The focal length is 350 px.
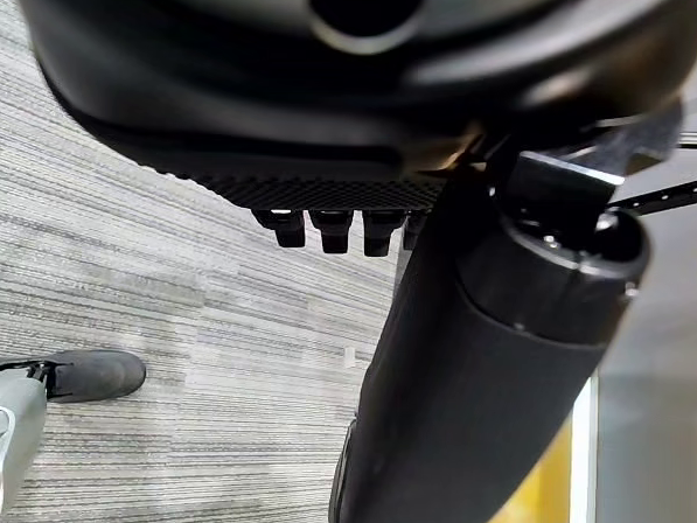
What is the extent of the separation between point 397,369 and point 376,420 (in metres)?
0.016

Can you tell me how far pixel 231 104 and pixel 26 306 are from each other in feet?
1.830

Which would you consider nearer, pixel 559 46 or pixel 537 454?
pixel 559 46

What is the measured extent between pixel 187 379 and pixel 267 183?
0.539 m

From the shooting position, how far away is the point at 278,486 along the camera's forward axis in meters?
0.580

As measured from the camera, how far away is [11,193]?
46.1 cm

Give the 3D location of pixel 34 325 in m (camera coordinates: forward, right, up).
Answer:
(0.451, -0.393, -0.080)

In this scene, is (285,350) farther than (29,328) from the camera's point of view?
Yes

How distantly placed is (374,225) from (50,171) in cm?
53.4

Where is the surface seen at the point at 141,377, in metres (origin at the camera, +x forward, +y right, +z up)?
(0.490, -0.284, -0.160)

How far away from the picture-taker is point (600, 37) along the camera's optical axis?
44 millimetres

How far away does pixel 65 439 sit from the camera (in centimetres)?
45.1

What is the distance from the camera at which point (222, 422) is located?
0.548 m

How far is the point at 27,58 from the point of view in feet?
1.623

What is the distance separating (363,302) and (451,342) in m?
0.662

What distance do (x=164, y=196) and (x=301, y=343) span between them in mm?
325

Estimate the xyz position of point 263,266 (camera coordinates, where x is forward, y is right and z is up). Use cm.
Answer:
(61.8, -14.7, -1.0)

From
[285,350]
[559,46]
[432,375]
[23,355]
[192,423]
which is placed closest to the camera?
[559,46]

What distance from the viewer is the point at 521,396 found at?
70 mm

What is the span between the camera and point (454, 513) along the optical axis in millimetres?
84

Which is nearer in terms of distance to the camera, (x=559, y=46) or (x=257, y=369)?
(x=559, y=46)

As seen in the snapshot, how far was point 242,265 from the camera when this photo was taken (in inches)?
23.55

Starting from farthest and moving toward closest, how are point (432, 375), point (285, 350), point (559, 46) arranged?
point (285, 350) > point (432, 375) > point (559, 46)
